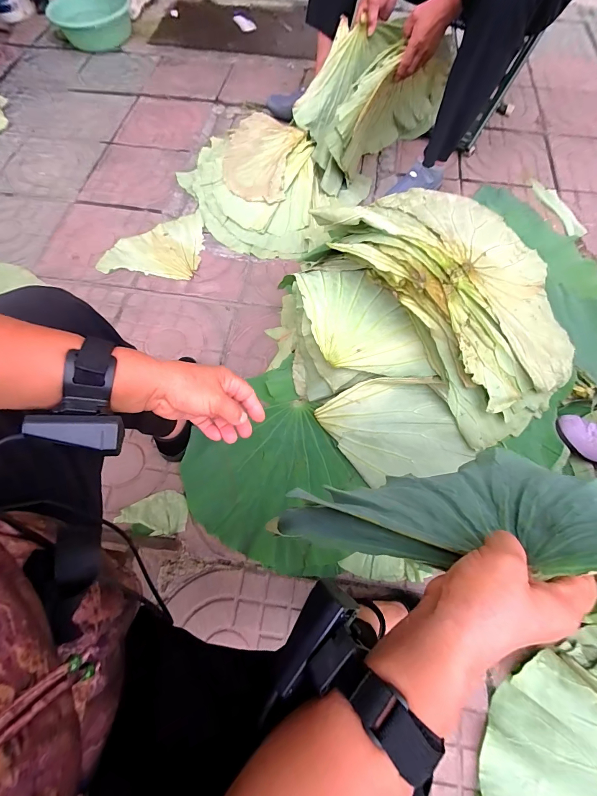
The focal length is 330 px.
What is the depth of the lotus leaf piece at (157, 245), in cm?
98.5
